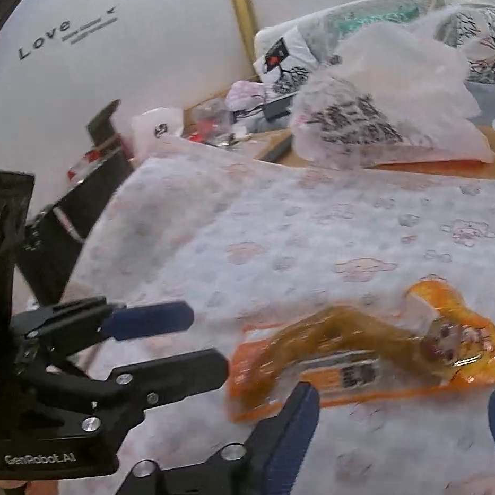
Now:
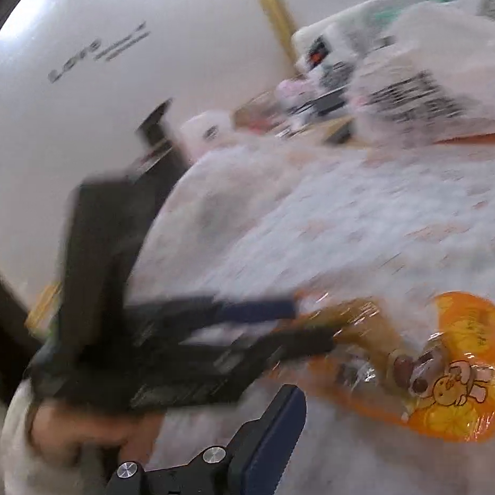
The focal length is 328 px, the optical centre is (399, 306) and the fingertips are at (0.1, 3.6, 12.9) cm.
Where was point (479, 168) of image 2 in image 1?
[413, 198]
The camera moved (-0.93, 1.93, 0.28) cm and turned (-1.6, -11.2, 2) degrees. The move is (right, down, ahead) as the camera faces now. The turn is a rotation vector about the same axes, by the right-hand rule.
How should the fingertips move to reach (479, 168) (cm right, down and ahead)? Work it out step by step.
Match in image 1: (413, 198)
Lens distortion: too large to triangulate
Depth ≈ 29.1 cm
Right of the camera ≈ 7.7 cm
Down from the camera ≈ -13.4 cm
Offset = (right, down, depth) − fingertips = (7.7, -13.4, 29.1) − (0.1, 3.6, 12.9) = (7.6, -17.0, 16.2) cm
Between the fingers? no
